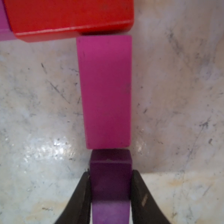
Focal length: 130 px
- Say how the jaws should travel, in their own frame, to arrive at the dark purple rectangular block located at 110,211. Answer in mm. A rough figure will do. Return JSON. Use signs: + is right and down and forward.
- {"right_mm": 0, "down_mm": 18, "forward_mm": -9}
